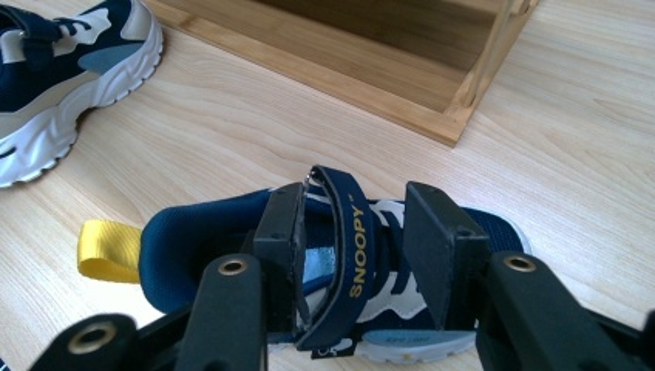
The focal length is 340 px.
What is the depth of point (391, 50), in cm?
32.5
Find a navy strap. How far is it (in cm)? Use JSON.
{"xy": [351, 288], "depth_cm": 14.0}
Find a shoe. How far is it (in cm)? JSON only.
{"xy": [78, 59], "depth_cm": 29.9}
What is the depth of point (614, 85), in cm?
28.5
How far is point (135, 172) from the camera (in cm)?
29.2
